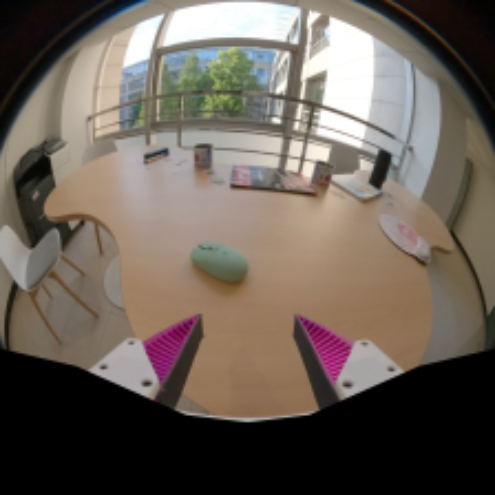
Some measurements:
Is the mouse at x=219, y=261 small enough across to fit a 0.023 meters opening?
no
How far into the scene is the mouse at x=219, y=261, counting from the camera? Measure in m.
The mouse at x=219, y=261 appears at a camera distance of 0.300 meters.
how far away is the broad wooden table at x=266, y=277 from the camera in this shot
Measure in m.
In camera coordinates, the broad wooden table at x=266, y=277 has a depth of 0.318 meters.
